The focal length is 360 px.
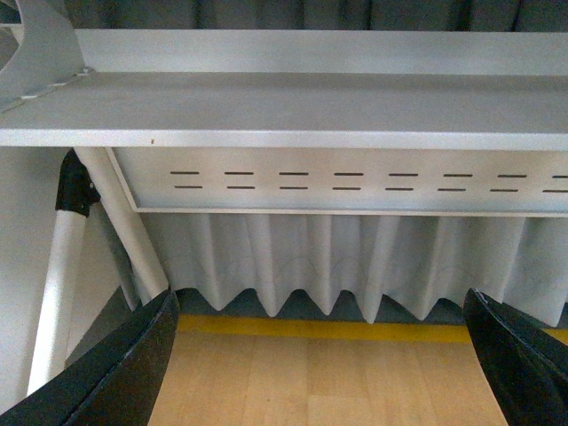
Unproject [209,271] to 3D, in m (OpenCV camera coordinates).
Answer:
(-0.150, 0.108, 0.723)

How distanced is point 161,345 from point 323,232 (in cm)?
57.5

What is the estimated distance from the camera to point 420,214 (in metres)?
0.627

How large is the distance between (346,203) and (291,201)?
0.096 m

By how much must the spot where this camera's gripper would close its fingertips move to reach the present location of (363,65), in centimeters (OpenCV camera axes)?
(10.2, -23.4, 38.8)

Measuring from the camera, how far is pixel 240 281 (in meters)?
0.776

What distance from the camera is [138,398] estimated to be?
3.10 inches

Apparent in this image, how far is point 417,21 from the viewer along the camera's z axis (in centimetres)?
50.7

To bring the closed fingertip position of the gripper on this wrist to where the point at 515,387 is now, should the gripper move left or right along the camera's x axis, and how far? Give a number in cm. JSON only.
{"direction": "right", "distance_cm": 4.3}

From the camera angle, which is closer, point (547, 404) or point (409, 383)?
point (547, 404)

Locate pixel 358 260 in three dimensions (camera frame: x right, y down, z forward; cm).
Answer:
(15.3, 8.6, 72.1)

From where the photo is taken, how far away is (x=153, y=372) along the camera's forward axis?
0.085 m

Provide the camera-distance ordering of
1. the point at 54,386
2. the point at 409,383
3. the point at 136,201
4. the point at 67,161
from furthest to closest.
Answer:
the point at 409,383, the point at 136,201, the point at 67,161, the point at 54,386

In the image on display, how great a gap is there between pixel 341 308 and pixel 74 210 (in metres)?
0.581

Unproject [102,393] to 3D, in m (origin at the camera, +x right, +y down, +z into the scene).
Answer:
(-0.034, 0.033, 0.066)

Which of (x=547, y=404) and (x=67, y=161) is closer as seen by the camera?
(x=547, y=404)

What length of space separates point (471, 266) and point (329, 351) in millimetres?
351

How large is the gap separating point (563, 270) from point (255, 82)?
616 millimetres

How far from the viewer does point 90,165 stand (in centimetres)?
50.8

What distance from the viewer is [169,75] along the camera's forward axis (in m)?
0.495

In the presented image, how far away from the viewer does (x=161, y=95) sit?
425mm

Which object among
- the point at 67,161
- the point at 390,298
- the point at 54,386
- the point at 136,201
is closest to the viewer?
the point at 54,386

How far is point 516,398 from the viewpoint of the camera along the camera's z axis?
7.9cm

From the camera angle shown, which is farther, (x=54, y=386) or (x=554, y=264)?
(x=554, y=264)

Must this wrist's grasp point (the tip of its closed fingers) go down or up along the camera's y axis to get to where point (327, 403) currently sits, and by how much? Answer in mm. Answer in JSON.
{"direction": "down", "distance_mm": 334}

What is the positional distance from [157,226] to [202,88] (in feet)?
1.141

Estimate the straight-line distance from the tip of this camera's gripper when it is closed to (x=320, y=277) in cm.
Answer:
61.2
